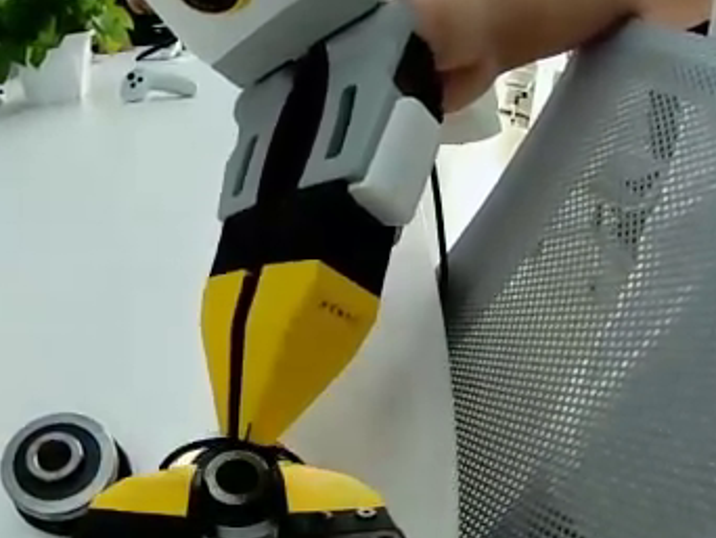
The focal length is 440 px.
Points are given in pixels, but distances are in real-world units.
spatial distance the spot at pixel (321, 409) to the spot at pixel (15, 1): 778 mm.
Distance (the spot at pixel (233, 338), the spot at pixel (400, 70)): 92 mm.
the spot at pixel (130, 143) z distance from camera: 428 mm.
depth reading for the spot at pixel (124, 411): 150 mm.
larger camera distance the spot at pixel (400, 70) or the spot at pixel (55, 124): The spot at pixel (55, 124).
depth at the spot at pixel (15, 1): 459 mm.
sensor-to-spot at pixel (233, 338) distance: 125 mm.
measured distance the spot at pixel (124, 411) to the spot at pixel (55, 124): 549 mm.
